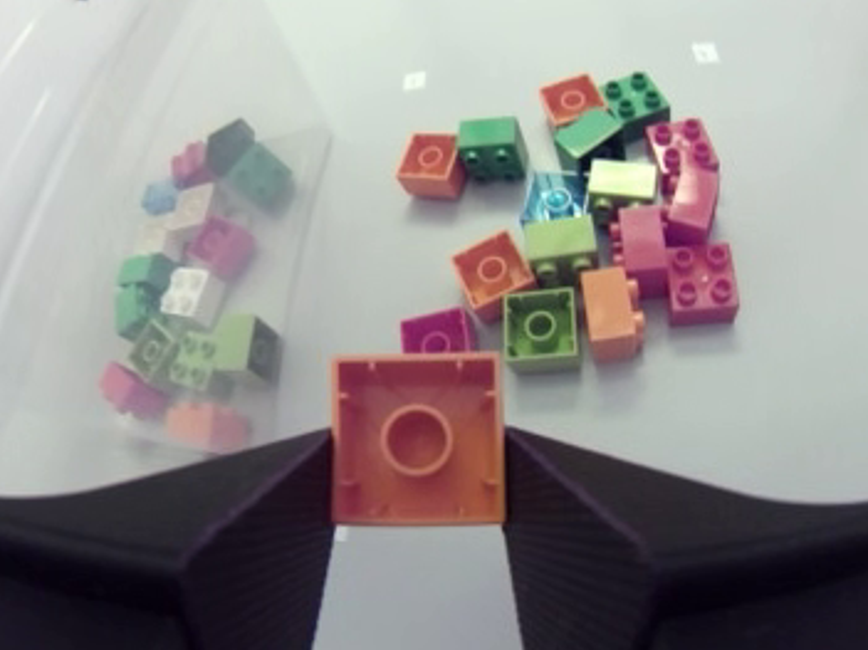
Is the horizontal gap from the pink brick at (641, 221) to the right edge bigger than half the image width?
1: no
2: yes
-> 1: no
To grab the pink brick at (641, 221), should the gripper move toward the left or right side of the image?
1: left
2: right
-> 2: right
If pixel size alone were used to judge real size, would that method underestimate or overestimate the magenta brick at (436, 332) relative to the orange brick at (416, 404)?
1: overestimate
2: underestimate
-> 2: underestimate
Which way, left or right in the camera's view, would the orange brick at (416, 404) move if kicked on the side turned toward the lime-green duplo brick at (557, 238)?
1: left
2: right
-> 1: left
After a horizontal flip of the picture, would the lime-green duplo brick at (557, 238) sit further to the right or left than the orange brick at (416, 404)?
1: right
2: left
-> 2: left
